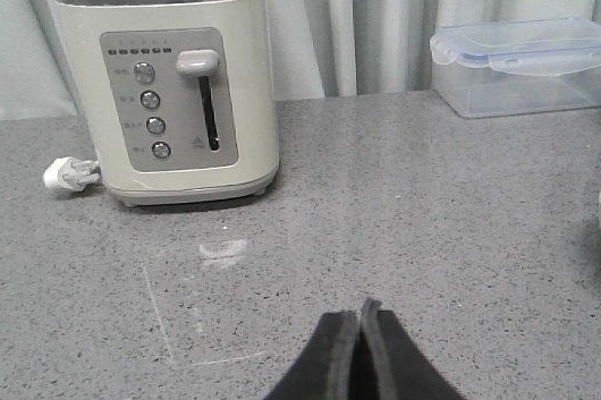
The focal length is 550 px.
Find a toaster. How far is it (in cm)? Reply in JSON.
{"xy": [168, 54], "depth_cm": 39.9}
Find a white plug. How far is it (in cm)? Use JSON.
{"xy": [69, 173], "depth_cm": 49.2}
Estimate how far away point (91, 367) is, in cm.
33.6
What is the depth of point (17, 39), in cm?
60.5
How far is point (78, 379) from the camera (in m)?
0.329
